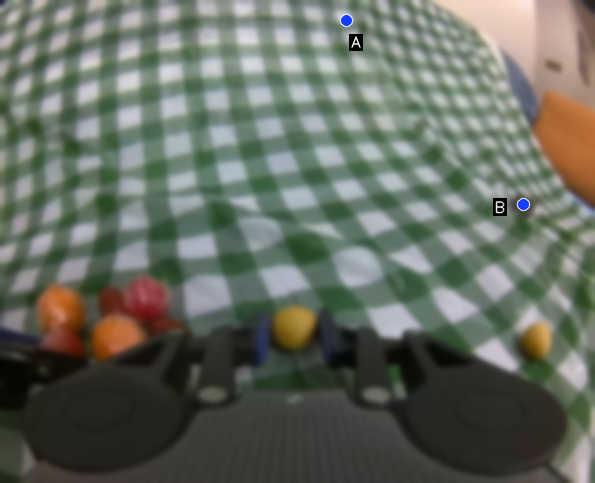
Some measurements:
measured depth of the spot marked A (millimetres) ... 374
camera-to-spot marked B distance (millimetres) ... 351
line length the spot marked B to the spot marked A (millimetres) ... 451
